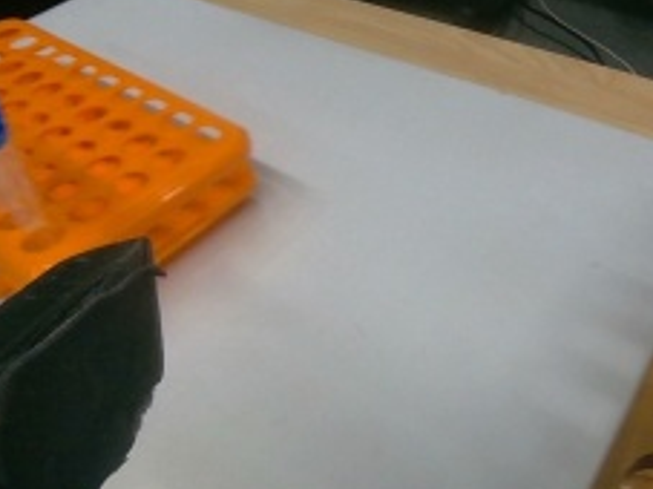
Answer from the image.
closer to viewer point <539, 145> vs point <217, 12>:
point <539, 145>
point <594, 18> camera range:
168.0 cm
distant one of point <248, 41>, point <320, 151>:
point <248, 41>
3D dist point <286, 381> to point <539, 145>:
20.3 cm
point <286, 381> observed depth:
27.1 cm
camera-to-point <168, 464> distance:
25.2 cm
